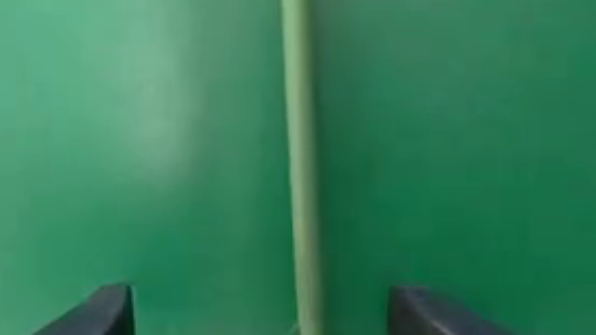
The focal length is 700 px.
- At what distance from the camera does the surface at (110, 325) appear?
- Approx. 0.085 metres
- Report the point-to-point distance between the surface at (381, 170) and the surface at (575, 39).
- Approx. 0.034 metres
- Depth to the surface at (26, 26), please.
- Approx. 0.111 metres
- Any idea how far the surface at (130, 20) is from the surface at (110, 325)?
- Approx. 0.051 metres
